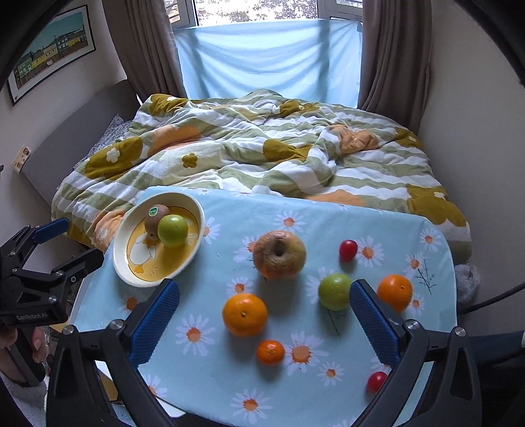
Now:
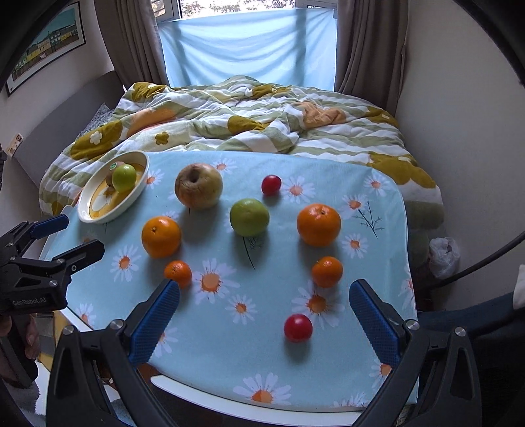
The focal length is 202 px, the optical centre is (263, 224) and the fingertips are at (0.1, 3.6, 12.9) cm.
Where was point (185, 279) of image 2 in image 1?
[280, 358]
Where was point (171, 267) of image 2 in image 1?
[265, 349]
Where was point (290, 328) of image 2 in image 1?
[373, 383]
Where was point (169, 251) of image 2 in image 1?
[256, 330]
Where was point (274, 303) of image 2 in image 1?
[359, 364]
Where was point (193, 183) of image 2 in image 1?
[279, 258]
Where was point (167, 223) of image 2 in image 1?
[251, 301]
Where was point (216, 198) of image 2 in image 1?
[300, 270]
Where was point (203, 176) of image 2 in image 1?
[291, 251]
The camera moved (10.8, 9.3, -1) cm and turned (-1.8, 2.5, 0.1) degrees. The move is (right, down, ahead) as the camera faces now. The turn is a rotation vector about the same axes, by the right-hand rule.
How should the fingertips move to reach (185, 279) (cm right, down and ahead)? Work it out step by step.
In image 1: (280, 358)
Lens distortion: too large to triangulate
Depth ≈ 22.7 cm
Right of the camera ≈ -9.4 cm
Down from the camera ≈ 6.7 cm
From the fingertips = (right, down, depth) − fingertips = (-9.4, 6.7, 22.7) − (0.1, 3.6, 12.9) = (-9.5, 3.1, 9.8) cm
If I closed now, would that point be between the fingertips? no
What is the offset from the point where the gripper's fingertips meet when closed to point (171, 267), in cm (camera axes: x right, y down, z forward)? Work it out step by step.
In image 1: (265, 349)
Lens distortion: too large to triangulate
Depth ≈ 22.6 cm
Right of the camera ≈ -11.3 cm
Down from the camera ≈ 5.2 cm
From the fingertips = (right, down, depth) − fingertips = (-11.3, 5.2, 22.6) − (0.1, 3.6, 12.9) = (-11.4, 1.6, 9.7) cm
If I closed now, would that point be between the fingertips? no
